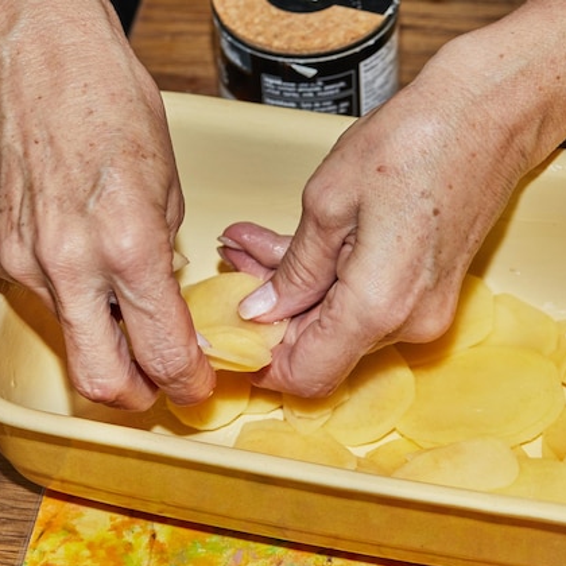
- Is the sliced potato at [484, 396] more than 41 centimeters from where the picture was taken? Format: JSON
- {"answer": true}
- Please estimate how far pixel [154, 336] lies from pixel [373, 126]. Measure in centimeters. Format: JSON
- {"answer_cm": 11.2}
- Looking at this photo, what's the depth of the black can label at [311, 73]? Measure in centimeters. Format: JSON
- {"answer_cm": 72.6}
